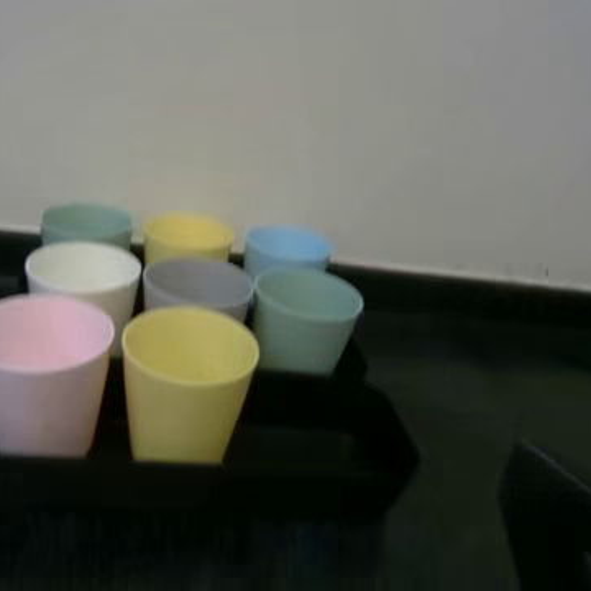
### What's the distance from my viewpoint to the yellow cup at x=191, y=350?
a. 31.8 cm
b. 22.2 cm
a

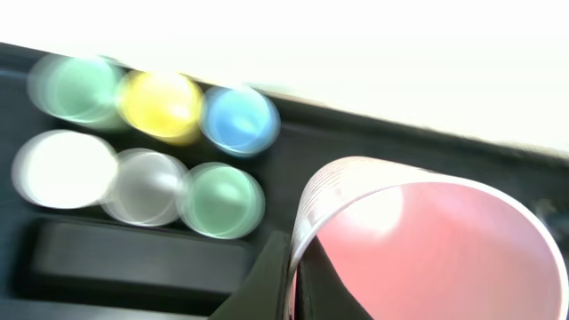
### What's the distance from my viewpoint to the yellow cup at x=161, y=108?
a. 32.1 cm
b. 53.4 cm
a

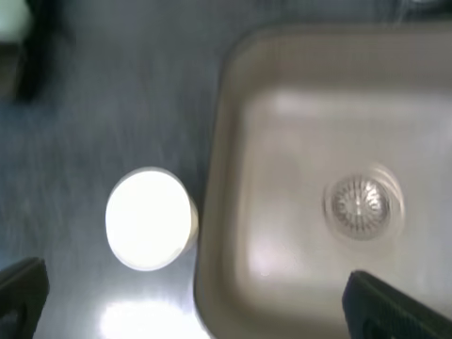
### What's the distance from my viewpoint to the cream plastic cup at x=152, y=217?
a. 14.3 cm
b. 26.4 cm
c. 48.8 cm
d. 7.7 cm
b

